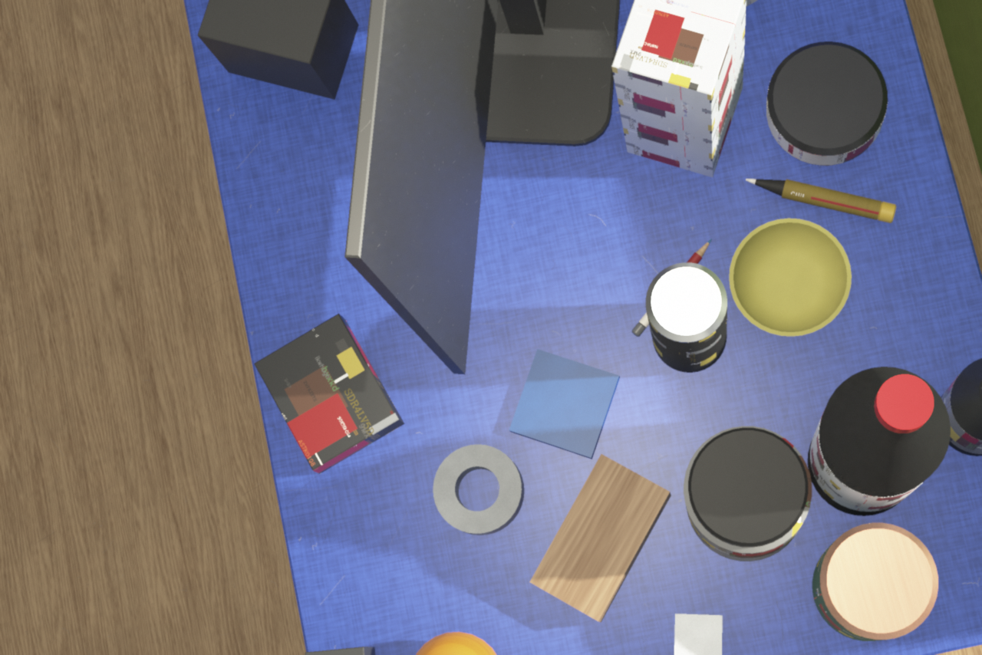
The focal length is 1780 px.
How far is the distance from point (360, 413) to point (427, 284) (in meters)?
0.244

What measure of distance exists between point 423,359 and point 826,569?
1.117 feet

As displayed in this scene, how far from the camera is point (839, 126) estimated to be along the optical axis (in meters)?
1.265

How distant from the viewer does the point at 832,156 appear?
126.8cm

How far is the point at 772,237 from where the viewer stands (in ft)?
4.194

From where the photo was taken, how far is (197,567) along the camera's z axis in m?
2.248

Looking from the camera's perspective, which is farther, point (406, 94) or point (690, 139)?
point (690, 139)

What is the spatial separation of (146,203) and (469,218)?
1.229 meters

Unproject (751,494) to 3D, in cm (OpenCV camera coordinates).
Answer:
(16.6, 10.6, 113.6)

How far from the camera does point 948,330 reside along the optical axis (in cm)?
126.4

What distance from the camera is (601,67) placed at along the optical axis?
1.321 meters

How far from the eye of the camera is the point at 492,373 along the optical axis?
130.0 centimetres

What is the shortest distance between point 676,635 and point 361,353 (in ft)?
0.990

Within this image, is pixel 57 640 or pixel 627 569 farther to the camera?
pixel 57 640

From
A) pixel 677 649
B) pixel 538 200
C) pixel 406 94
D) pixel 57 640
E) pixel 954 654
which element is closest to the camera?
pixel 406 94

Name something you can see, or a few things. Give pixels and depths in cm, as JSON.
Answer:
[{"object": "box", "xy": [328, 393], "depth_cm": 128.6}]

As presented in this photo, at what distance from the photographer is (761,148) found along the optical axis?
51.38 inches

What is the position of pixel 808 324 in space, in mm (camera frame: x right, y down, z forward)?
(225, -2, 1263)
